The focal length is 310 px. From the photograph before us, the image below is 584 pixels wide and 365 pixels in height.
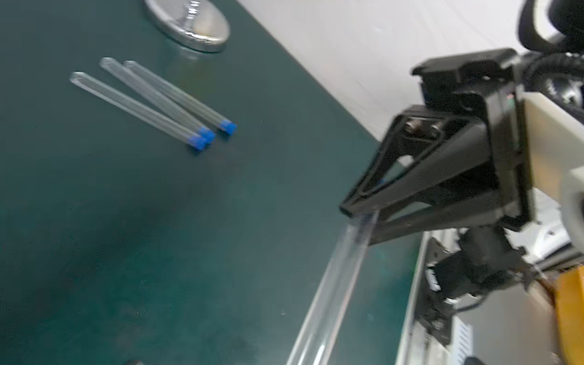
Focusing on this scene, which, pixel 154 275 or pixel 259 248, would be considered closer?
pixel 154 275

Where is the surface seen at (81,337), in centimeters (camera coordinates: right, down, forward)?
(-16.4, 11.4, 24.6)

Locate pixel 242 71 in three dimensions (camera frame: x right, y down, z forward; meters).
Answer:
(-0.092, -0.191, 0.600)

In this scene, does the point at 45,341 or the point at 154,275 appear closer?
the point at 45,341

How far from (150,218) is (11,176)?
118 millimetres

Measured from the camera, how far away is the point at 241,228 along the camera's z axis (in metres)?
0.388

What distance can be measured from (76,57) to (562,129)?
0.491 metres

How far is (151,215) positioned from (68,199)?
73mm

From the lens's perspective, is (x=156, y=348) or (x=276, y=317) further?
(x=276, y=317)

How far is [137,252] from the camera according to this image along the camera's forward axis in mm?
307

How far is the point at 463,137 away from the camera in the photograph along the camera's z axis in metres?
0.163

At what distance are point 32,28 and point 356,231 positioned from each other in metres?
0.463

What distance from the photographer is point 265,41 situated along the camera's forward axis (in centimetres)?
72.1

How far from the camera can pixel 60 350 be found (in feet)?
0.771

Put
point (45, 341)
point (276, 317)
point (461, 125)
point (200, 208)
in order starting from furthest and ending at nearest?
point (200, 208) → point (276, 317) → point (45, 341) → point (461, 125)

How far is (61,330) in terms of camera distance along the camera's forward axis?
24.2 cm

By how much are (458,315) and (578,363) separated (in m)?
0.320

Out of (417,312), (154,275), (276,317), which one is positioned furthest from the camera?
(417,312)

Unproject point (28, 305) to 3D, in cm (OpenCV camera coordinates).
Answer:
(-20.0, 8.8, 24.1)

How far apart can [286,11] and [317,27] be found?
0.084 meters

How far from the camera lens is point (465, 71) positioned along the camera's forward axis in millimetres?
182

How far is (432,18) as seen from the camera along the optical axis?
0.647 m

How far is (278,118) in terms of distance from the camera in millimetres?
573
